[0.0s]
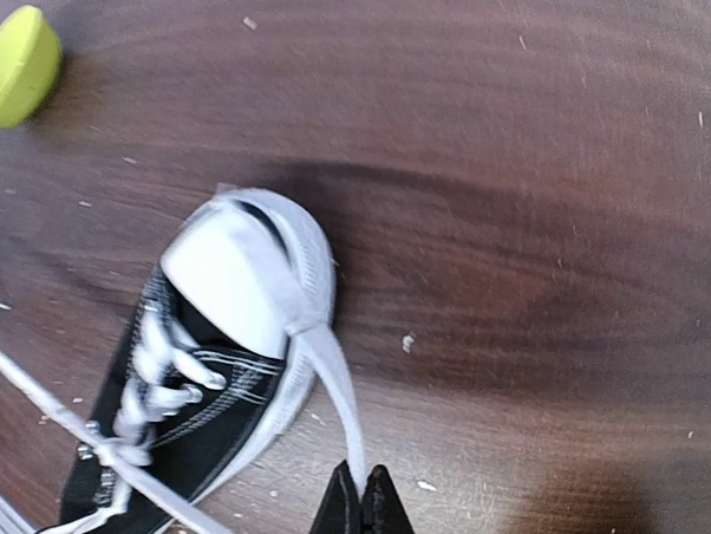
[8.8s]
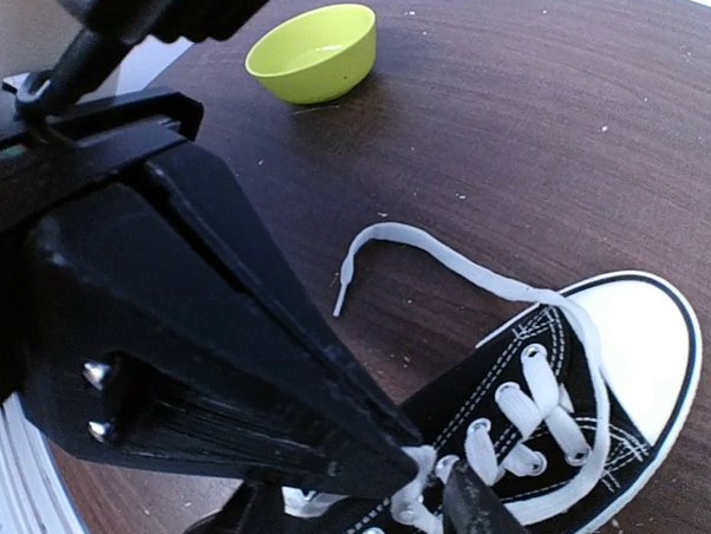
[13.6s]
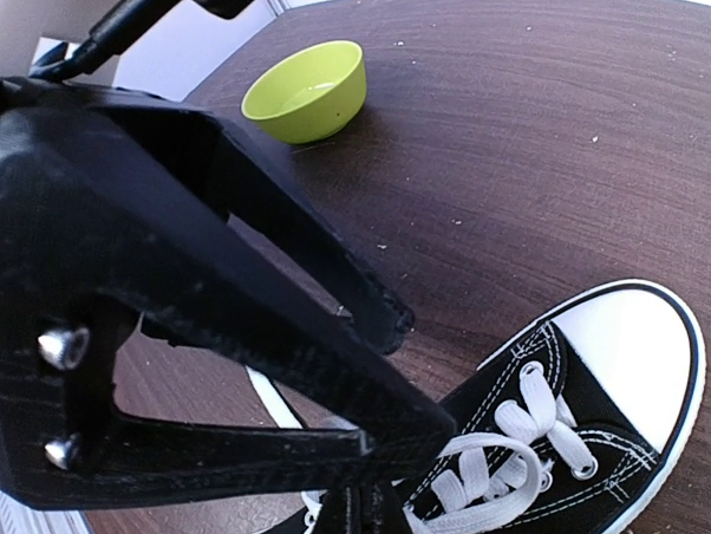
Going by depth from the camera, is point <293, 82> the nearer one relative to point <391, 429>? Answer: nope
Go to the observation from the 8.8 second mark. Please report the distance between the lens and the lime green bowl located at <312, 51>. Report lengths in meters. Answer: 0.336
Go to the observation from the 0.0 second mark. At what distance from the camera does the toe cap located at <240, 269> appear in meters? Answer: 0.150
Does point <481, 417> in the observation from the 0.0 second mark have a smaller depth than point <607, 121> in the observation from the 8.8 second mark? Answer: yep
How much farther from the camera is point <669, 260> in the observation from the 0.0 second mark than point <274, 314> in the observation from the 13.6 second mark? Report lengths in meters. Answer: 0.101
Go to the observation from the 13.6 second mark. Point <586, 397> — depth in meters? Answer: 0.120
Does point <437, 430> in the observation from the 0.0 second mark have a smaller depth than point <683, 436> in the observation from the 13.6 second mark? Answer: nope
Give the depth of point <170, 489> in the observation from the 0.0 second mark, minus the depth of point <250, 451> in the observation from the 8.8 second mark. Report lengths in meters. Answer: 0.090
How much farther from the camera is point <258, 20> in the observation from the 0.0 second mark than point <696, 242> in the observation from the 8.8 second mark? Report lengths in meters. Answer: 0.047
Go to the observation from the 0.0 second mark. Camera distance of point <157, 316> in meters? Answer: 0.154
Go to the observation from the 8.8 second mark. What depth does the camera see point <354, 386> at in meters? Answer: 0.073
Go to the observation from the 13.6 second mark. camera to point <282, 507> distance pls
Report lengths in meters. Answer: 0.176
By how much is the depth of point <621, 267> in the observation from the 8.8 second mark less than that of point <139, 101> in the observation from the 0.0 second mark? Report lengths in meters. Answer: 0.050
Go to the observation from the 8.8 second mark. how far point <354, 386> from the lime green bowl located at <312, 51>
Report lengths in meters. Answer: 0.347
